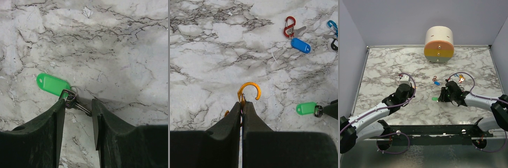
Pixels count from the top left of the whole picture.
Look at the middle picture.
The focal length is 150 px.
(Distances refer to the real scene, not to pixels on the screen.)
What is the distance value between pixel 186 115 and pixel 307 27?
310 millimetres

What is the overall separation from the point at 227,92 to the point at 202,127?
0.071m

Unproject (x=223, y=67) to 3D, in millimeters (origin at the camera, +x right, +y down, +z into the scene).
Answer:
(-55, -29, 263)

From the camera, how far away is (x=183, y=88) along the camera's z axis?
23.6cm

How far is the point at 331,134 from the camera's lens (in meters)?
0.299

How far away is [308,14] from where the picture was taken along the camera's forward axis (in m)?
0.347

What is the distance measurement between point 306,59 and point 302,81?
2.05 inches

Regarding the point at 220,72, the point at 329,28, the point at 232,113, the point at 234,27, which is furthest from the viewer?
the point at 329,28

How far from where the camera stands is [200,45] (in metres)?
0.259

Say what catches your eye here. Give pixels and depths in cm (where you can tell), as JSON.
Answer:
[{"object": "orange S-shaped wire clip", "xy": [258, 91]}, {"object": "red clip", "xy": [289, 26], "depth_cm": 31.7}, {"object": "blue-tagged key", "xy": [301, 45], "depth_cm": 31.7}]

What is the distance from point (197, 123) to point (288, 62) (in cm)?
20.6

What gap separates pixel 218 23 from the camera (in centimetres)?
27.7

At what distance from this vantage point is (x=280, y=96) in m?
0.283

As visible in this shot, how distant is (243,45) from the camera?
0.283m

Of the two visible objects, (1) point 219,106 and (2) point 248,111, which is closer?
(2) point 248,111

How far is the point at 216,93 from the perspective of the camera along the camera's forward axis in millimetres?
250

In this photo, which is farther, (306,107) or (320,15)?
(320,15)

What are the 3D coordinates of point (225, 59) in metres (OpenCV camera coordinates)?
(-0.051, -0.043, 0.267)
